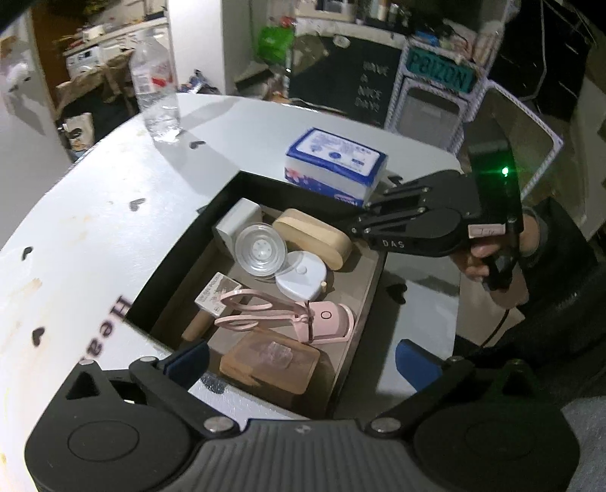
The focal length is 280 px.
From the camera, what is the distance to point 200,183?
37.1cm

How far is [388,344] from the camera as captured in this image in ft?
0.875

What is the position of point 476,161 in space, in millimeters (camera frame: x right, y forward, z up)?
(111, 145, 73)

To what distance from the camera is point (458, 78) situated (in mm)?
949

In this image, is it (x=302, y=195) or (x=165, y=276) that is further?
(x=302, y=195)

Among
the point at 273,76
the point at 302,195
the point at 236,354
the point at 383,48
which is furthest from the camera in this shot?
the point at 273,76

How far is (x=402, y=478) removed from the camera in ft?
0.137

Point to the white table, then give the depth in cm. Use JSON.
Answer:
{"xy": [95, 212], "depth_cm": 33.5}

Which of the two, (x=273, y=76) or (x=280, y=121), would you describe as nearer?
(x=280, y=121)

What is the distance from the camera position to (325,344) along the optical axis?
25.8 centimetres

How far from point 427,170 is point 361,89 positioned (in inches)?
46.15

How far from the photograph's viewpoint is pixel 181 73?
4.606ft

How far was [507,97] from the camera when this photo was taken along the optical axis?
0.830 metres

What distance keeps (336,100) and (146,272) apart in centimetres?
152.1

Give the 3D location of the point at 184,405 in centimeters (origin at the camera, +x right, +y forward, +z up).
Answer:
(-3.2, 6.7, -3.5)

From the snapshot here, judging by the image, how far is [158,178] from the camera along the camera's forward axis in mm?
376

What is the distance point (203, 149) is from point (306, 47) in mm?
1310

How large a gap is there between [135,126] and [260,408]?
0.590 meters
